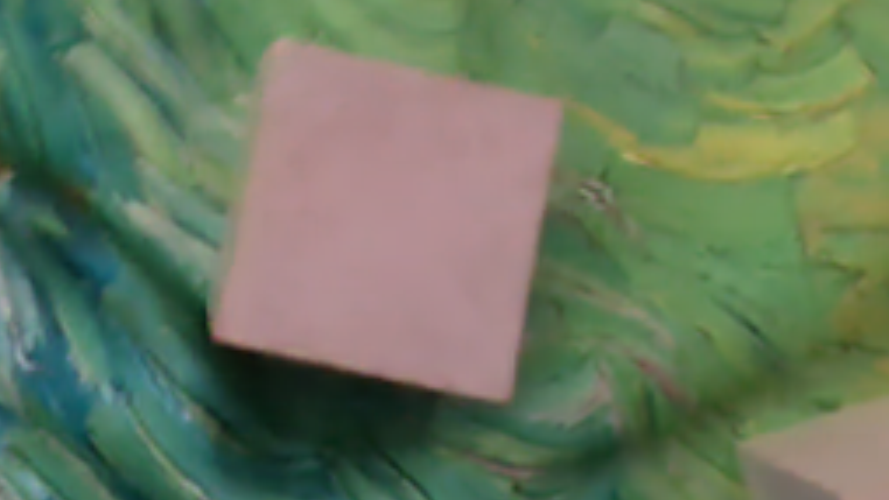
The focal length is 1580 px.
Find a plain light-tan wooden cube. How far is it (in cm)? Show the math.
Position in the image: (397, 152)
Opposite edges: (358, 371), (418, 73)
Apparent size = √((418 - 358)² + (371 - 73)²) = 304 px
Physical size ≈ 5.7 cm
Distance from the camera = focal length · physical size / apparent size = 1580 · 5.7 / 304 = 29.6 cm
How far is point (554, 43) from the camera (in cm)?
36.2
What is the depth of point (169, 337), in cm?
34.6
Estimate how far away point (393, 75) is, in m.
0.300
